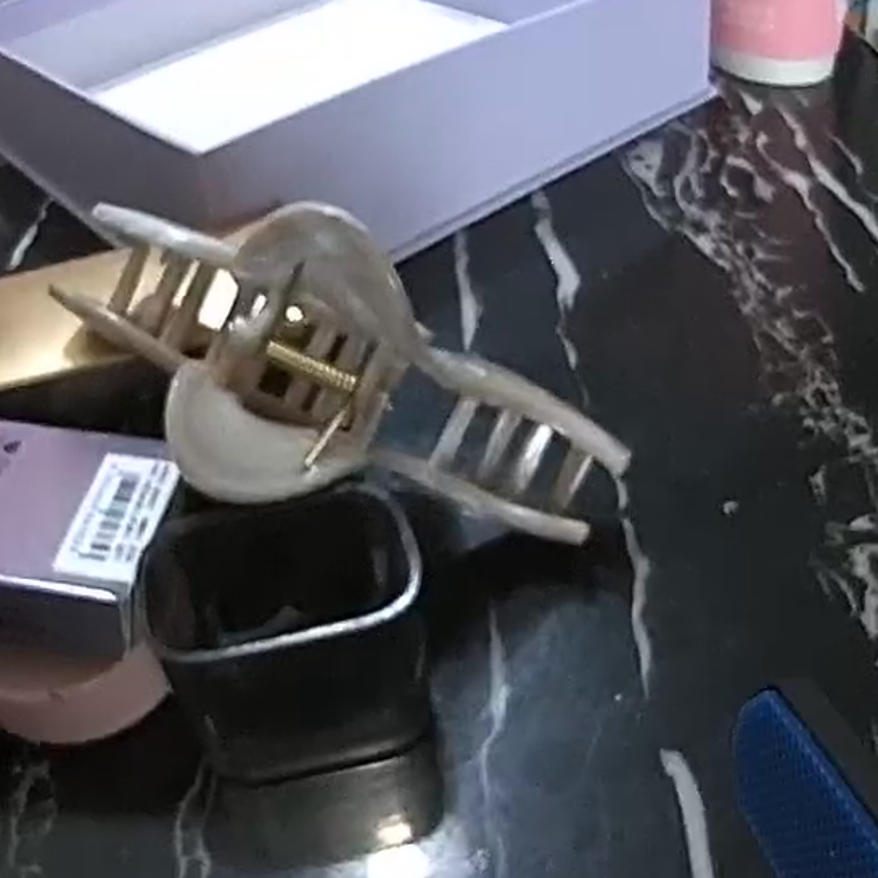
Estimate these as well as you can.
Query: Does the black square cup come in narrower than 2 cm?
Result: No
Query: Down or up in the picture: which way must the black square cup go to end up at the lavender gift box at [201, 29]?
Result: Up
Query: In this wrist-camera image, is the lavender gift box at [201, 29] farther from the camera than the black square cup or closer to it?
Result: Farther
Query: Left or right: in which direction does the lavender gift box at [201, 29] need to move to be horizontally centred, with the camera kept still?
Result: Right
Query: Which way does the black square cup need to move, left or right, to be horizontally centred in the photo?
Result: Right
